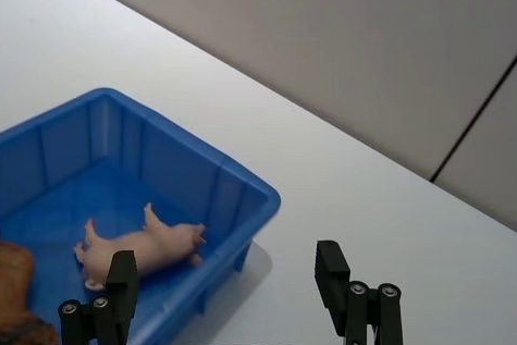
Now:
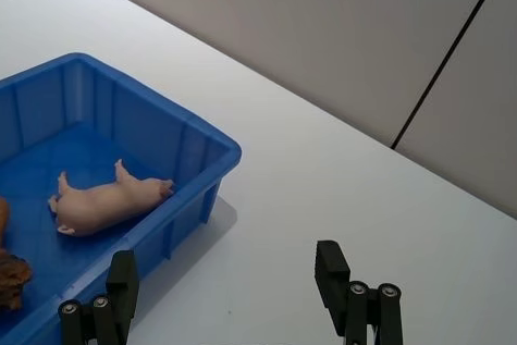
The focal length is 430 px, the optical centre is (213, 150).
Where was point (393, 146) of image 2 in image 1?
[432, 179]
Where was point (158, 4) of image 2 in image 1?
[182, 26]
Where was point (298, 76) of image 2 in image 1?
[331, 103]
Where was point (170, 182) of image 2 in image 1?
[201, 227]
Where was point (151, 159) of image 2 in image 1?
[181, 200]
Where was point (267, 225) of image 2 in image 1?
[305, 273]
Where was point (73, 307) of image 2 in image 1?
on the gripper
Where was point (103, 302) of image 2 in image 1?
on the gripper
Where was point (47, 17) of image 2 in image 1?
[70, 41]
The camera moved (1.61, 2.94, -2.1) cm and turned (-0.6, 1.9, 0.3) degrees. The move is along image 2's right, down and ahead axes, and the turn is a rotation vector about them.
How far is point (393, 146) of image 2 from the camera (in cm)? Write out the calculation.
Same point in image 1: (432, 179)
Lens distortion: small
Corrected for the turn = (432, 179) rotated by (0.6, -1.9, -0.3) degrees = (414, 173)
Parallax in y = 173 - 146 = 27 px
Pixels from centre = 173 - 150 = 23 px
Depth = (focal length * move down - pixels from centre * move ahead) / parallax = (430 * 2.94 - 23 * (-2.1)) / 27 = (1264.2 - (-48.3)) / 27 = 1312.5 / 27 = 48.6 cm
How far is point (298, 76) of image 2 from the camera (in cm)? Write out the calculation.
Same point in image 1: (331, 103)
Lens distortion: small
Corrected for the turn = (331, 103) rotated by (0.6, -1.9, -0.3) degrees = (316, 98)
Parallax in y = 98 - 76 = 22 px
Pixels from centre = 98 - 150 = -52 px
Depth = (focal length * move down - pixels from centre * move ahead) / parallax = (430 * 2.94 - (-52) * (-2.1)) / 22 = (1264.2 - 109.2) / 22 = 1155 / 22 = 52.5 cm
